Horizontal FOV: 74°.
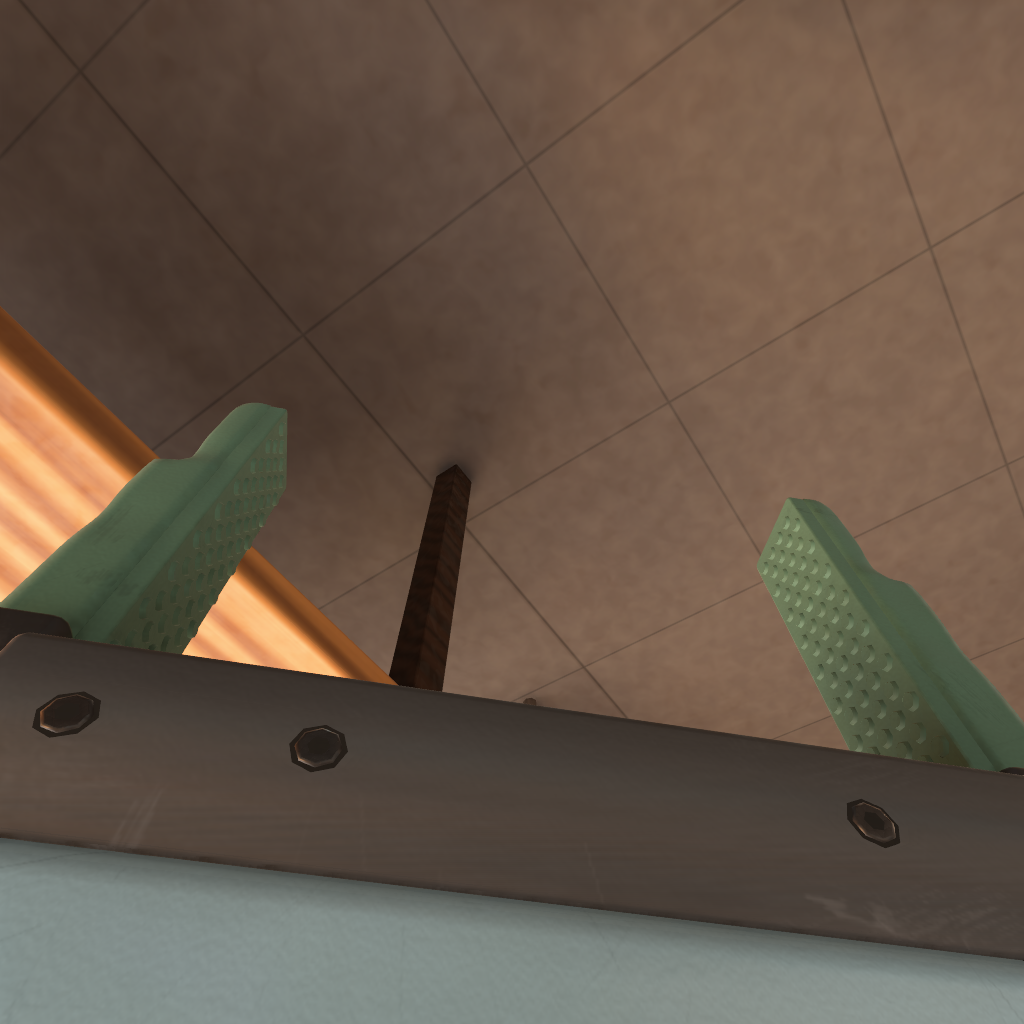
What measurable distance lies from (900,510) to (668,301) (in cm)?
69.2

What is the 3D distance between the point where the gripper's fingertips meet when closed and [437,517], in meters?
1.08

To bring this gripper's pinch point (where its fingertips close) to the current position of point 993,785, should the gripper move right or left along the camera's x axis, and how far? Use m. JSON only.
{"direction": "right", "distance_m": 0.043}

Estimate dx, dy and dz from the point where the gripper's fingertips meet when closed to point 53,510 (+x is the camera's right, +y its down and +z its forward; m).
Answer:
(-0.397, 0.003, 0.423)

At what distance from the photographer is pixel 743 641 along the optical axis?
1.62 m

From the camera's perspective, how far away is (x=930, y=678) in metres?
0.10

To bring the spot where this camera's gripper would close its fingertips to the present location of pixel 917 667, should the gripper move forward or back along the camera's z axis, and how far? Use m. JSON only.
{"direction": "back", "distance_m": 0.047}

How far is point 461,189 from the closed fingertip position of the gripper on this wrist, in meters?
1.11

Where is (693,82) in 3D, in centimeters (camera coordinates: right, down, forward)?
(28.0, -66.4, 104.2)

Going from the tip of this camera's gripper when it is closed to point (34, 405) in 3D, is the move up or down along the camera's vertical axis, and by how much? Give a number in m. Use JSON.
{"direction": "up", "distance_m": 0.079}

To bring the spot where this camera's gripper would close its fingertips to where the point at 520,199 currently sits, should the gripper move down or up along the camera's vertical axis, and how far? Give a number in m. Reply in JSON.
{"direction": "up", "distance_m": 0.519}

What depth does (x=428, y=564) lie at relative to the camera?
3.594ft

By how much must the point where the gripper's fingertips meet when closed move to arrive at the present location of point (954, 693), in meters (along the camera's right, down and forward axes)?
(0.060, 0.032, -0.053)

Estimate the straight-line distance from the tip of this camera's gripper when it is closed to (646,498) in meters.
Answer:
1.30

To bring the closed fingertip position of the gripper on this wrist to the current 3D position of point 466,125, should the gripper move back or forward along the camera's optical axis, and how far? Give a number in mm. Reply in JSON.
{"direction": "forward", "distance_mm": 923}

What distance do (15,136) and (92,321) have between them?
300mm

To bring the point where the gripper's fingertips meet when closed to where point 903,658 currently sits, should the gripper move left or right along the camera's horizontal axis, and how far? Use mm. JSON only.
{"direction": "right", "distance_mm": 57}

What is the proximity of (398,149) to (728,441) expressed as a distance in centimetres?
80.5

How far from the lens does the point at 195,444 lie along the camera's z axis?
4.502 feet

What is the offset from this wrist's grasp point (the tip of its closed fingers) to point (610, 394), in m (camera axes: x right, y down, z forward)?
(0.185, -0.223, 1.151)
